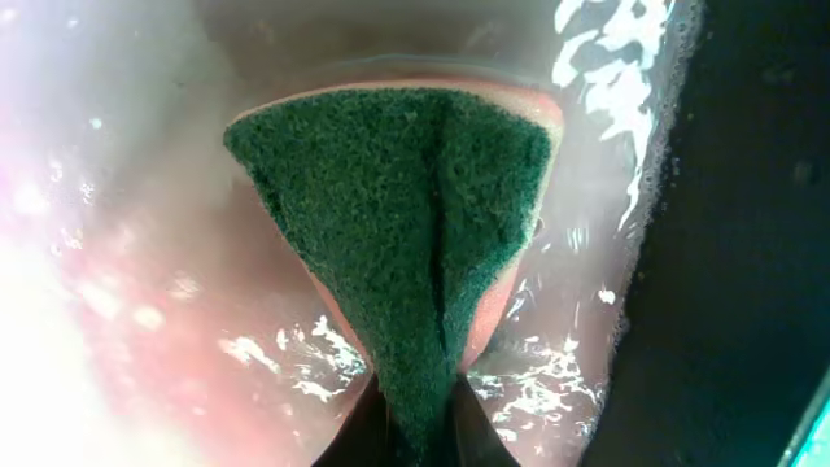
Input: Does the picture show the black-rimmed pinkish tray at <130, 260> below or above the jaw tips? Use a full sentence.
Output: In the picture, the black-rimmed pinkish tray at <130, 260> is above the jaw tips.
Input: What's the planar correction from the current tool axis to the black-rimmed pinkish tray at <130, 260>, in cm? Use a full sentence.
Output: The sideways and vertical offset from the gripper's axis to the black-rimmed pinkish tray at <130, 260> is 6.3 centimetres left and 2.6 centimetres up.
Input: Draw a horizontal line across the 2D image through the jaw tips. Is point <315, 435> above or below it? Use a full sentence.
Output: In the 2D image, point <315, 435> is below the jaw tips.
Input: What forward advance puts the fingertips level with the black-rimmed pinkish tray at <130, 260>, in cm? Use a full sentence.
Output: Along where the gripper points, the separation between its tips and the black-rimmed pinkish tray at <130, 260> is 1.1 centimetres.
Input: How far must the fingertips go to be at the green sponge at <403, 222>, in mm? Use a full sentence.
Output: From the fingertips, the distance to the green sponge at <403, 222> comes to 43 millimetres.
